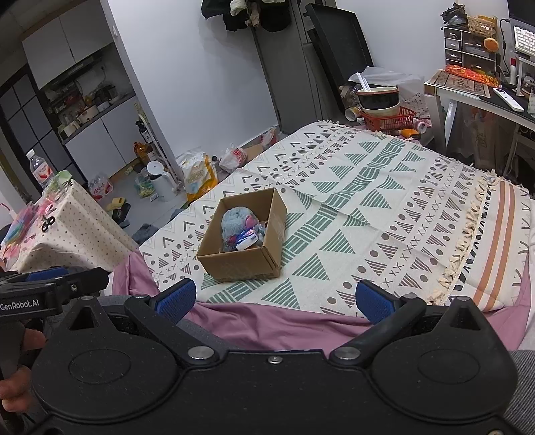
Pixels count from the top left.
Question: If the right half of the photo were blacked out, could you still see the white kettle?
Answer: yes

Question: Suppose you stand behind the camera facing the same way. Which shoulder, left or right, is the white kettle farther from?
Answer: right

